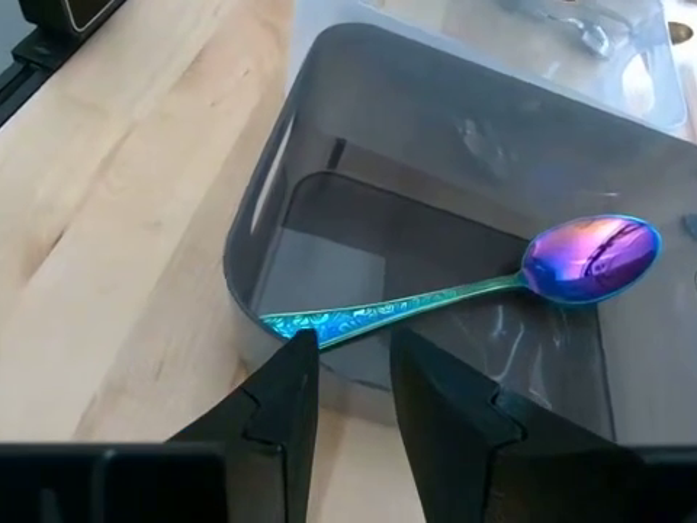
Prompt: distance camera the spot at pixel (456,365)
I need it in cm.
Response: 8.7

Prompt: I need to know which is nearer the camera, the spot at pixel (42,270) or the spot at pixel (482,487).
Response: spot at pixel (482,487)

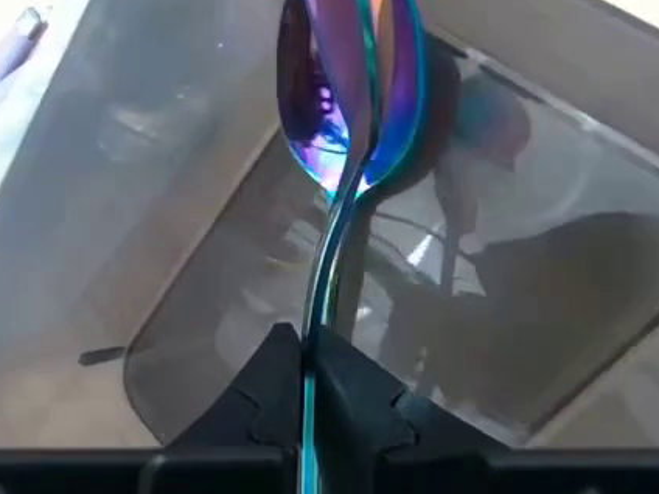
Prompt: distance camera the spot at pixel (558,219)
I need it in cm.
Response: 14.5

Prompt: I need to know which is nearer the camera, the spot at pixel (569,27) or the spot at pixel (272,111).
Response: spot at pixel (569,27)

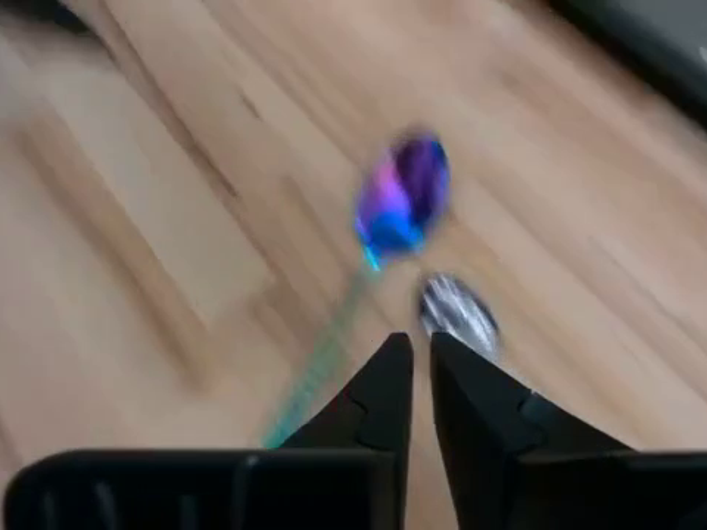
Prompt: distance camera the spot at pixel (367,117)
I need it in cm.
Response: 28.5

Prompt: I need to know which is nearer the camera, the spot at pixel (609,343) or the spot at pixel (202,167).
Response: spot at pixel (609,343)

